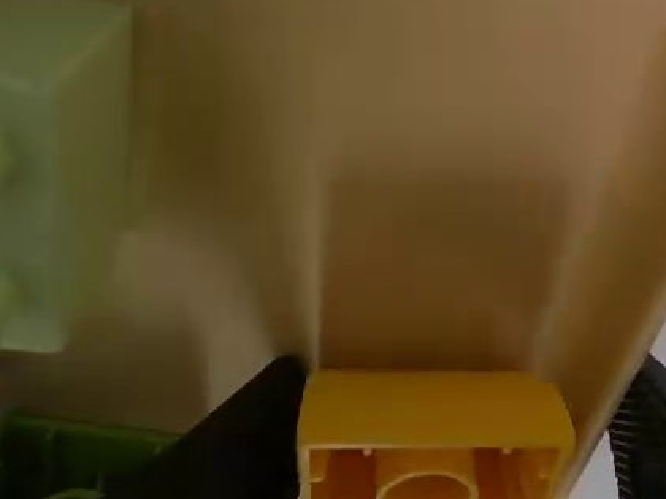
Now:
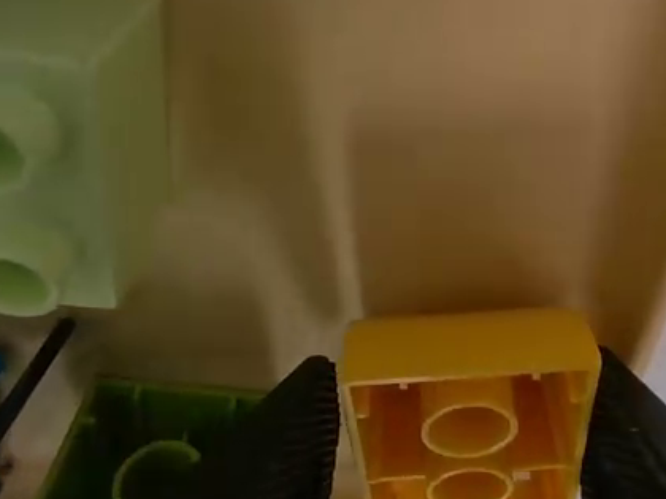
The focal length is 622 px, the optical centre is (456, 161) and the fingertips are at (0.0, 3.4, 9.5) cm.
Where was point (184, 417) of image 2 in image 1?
[101, 461]
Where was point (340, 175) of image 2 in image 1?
[312, 222]
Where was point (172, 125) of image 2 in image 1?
[133, 153]
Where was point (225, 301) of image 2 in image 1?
[169, 342]
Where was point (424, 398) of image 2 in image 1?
[383, 464]
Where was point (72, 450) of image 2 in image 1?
out of view
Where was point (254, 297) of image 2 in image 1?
[202, 338]
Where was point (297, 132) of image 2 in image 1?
[270, 173]
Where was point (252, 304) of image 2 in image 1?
[199, 346]
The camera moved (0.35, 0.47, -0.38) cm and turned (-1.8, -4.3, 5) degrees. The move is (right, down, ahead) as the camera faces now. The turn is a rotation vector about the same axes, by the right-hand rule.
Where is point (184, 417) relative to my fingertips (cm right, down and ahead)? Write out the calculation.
In image 1: (101, 461)
Lens distortion: small
With the camera's turn undone = (101, 461) rotated by (1.8, 4.3, -5) degrees = (190, 453)
Shift in y = 453 - 417 = 36 px
Pixels from centre = 453 - 161 = 292 px
Depth = (focal length * move down - pixels from centre * move ahead) / shift = (622 * 0.47 - 292 * (-0.38)) / 36 = (292.34 - (-110.96)) / 36 = 403.3 / 36 = 11.2 cm
Right of the camera = (x - centre x) * depth / focal length = (184 - 456) * 11.2 / 622 = -4.9 cm
Down from the camera = (y - centre y) * depth / focal length = (417 - 161) * 11.2 / 622 = 4.6 cm
From the fingertips = (right, down, depth) - fingertips = (-4.9, 4.6, 11.2) - (0.0, 3.4, 9.5) = (-4.9, 1.2, 1.7) cm
Would the fingertips close on that exact spot? no
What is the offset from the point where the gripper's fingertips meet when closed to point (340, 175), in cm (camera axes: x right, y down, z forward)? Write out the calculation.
In image 1: (312, 222)
Lens distortion: small
With the camera's turn undone = (312, 222) rotated by (1.8, 4.3, -5) degrees = (366, 212)
Shift in y = 212 - 175 = 37 px
Pixels from centre = 212 - 161 = 51 px
Depth = (focal length * move down - pixels from centre * move ahead) / shift = (622 * 0.47 - 51 * (-0.38)) / 37 = (292.34 - (-19.38)) / 37 = 311.72 / 37 = 8.4 cm
Right of the camera = (x - centre x) * depth / focal length = (340 - 456) * 8.4 / 622 = -1.6 cm
Down from the camera = (y - centre y) * depth / focal length = (175 - 161) * 8.4 / 622 = 0.2 cm
From the fingertips = (right, down, depth) - fingertips = (-1.6, 0.2, 8.4) - (0.0, 3.4, 9.5) = (-1.6, -3.2, -1.1) cm
Would the fingertips close on that exact spot? no
